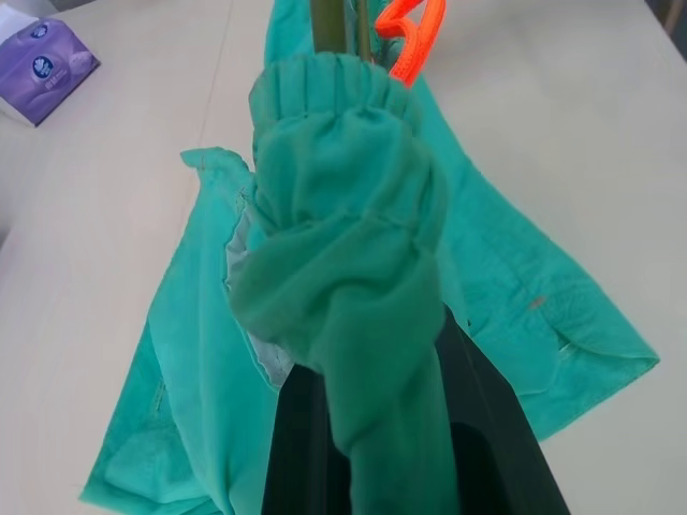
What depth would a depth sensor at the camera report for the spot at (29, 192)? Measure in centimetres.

44 centimetres

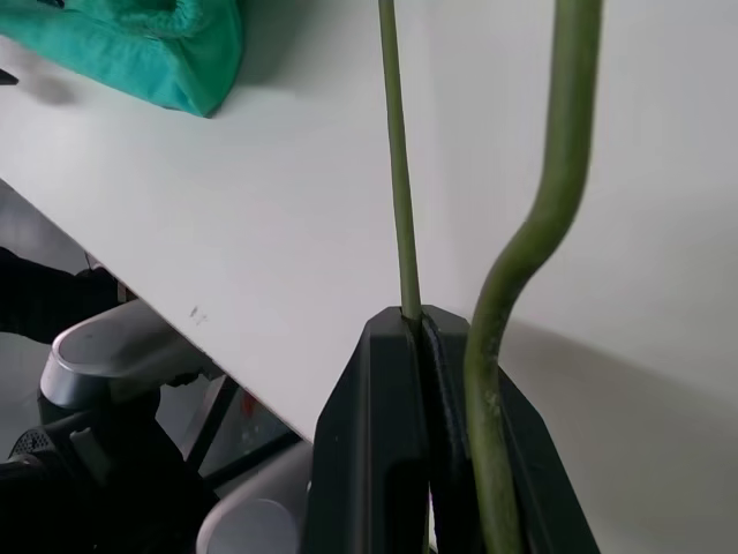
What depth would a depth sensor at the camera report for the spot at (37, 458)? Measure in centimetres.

30 centimetres

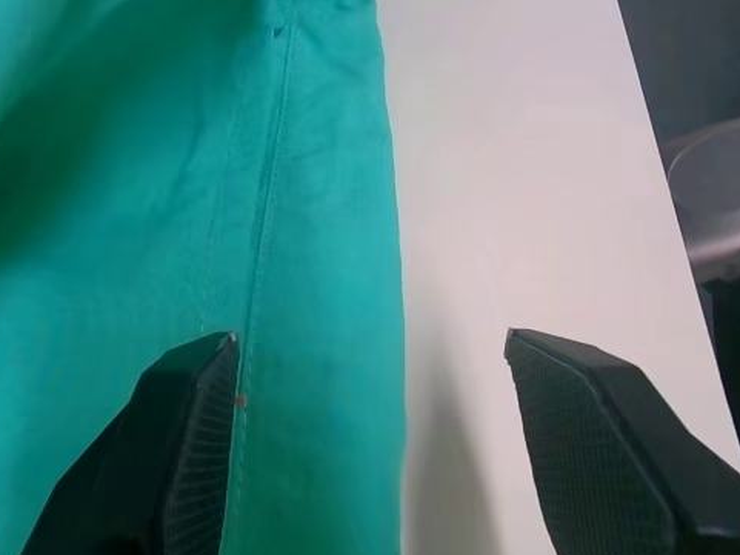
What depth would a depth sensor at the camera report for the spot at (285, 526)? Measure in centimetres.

10 centimetres

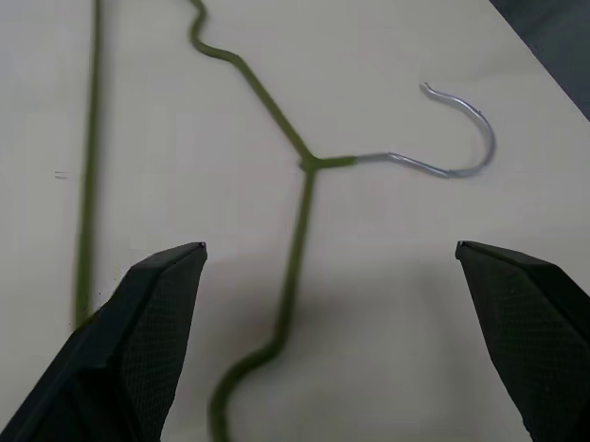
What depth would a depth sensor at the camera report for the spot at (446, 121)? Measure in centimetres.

17 centimetres

